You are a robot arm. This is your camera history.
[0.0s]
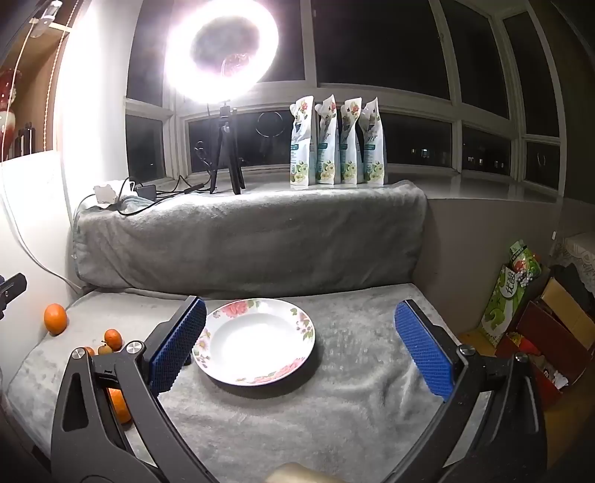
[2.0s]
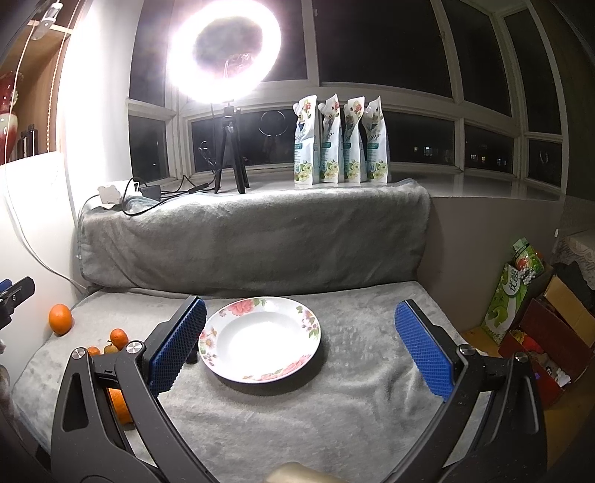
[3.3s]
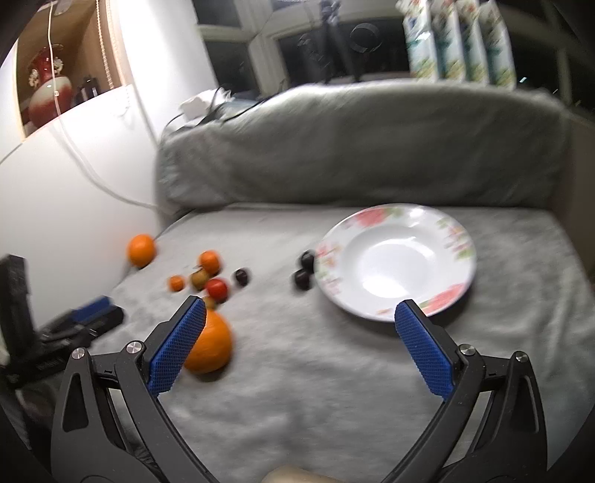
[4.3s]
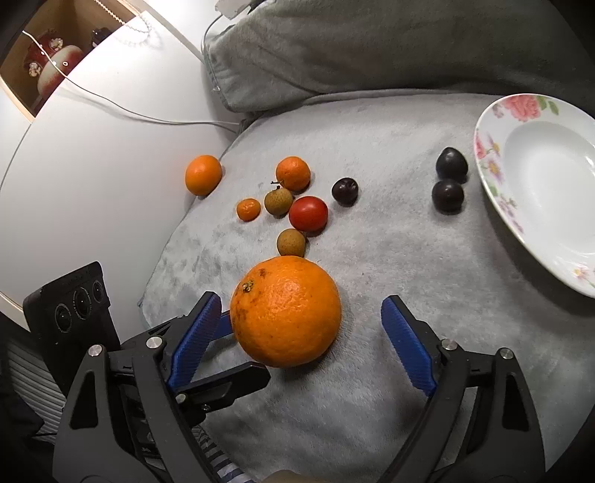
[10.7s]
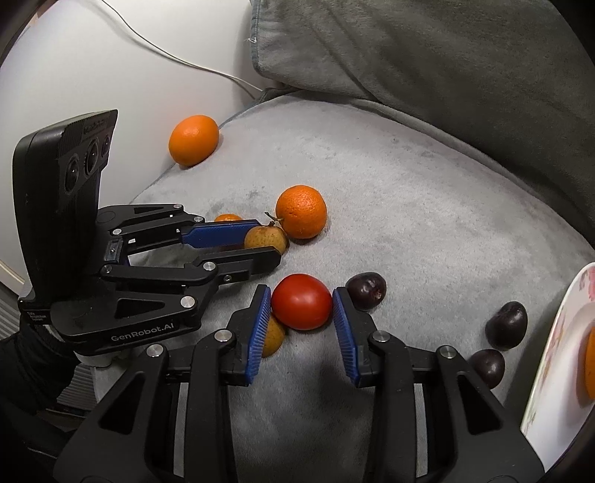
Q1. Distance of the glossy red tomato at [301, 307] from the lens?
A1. Roughly 4.3 inches from the viewpoint.

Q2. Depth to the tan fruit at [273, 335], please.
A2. The depth is 4.5 inches.

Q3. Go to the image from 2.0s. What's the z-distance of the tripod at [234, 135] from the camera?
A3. The tripod at [234, 135] sits about 18.1 inches away.

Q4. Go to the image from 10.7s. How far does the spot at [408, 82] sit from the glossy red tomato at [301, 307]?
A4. Looks like 9.0 inches.

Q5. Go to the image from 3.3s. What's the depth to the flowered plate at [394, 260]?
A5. It's about 10.2 inches away.

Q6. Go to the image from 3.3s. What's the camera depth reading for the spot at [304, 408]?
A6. 6.0 inches, roughly.

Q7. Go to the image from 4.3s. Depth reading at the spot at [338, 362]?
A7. 5.0 inches from the camera.

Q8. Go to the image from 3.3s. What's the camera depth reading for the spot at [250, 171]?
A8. Its depth is about 15.9 inches.

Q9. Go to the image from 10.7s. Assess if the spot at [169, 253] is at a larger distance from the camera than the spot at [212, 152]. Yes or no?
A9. No.

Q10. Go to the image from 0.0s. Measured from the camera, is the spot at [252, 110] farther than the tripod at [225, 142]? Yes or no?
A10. Yes.

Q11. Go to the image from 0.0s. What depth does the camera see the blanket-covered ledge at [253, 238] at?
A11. That's 15.6 inches.

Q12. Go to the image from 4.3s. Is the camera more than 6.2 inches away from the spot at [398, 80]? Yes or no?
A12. Yes.

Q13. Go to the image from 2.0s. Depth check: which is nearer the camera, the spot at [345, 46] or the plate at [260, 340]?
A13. the plate at [260, 340]

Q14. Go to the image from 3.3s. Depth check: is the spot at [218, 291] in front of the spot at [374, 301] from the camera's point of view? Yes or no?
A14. No.

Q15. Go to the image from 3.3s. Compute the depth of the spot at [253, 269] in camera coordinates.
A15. Depth: 12.5 inches.

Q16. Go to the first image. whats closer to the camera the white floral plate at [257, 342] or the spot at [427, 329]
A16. The spot at [427, 329] is closest.

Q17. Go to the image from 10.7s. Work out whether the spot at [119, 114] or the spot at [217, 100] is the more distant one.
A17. the spot at [217, 100]

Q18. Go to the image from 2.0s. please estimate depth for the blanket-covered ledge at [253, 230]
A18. Close to 15.7 inches.

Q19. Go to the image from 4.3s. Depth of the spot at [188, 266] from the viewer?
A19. 11.3 inches, roughly.

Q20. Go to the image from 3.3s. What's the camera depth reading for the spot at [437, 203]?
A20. The spot at [437, 203] sits about 12.6 inches away.

